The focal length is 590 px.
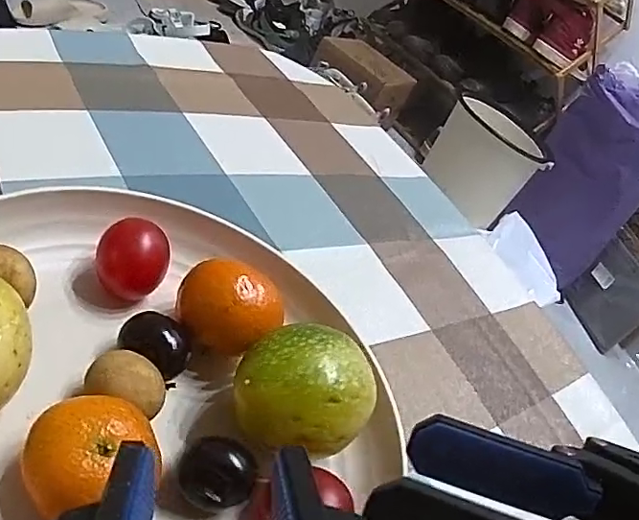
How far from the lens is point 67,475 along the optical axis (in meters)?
0.128

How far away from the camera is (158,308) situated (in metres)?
0.218

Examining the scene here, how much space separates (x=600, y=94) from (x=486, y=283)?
0.946 m

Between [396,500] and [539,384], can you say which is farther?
[539,384]

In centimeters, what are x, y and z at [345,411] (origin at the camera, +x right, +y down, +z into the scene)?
(0.9, 4.6, 17.7)

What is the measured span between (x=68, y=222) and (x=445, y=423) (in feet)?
0.509

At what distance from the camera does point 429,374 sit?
0.274 meters

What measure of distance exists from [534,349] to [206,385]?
8.64 inches

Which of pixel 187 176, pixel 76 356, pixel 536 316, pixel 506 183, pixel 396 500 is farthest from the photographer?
pixel 506 183

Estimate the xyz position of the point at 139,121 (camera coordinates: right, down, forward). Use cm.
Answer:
(-9.9, -8.0, 31.6)

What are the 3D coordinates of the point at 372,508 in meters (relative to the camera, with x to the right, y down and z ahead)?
(0.014, 0.059, 0.133)

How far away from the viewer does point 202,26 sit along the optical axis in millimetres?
1244

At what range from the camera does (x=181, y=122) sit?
0.334 metres

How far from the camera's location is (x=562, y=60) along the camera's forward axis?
1.191m

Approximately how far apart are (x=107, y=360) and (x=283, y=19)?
1.600 meters

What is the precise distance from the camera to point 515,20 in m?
1.240

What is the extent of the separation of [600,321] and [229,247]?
127.4 centimetres

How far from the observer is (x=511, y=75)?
138.7cm

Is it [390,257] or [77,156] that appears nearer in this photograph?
[77,156]

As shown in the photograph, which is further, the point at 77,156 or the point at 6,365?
the point at 77,156

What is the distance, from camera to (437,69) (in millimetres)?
1400

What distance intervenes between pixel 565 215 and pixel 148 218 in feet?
3.750

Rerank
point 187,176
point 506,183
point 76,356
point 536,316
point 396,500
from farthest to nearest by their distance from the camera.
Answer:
1. point 506,183
2. point 536,316
3. point 187,176
4. point 76,356
5. point 396,500
